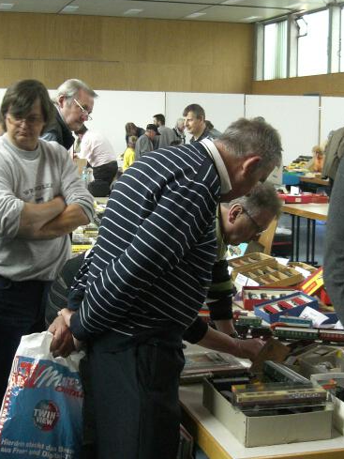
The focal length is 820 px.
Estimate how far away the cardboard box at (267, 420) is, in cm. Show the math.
Edges: (203, 405), (332, 434)
Physical size ≈ 39.8 cm
Size in pixels = √((332 − 203)² + (434 − 405)²) = 132 px
Distance = focal length × physical size / size in pixels = 820 × 39.8 / 132 = 247.2 cm
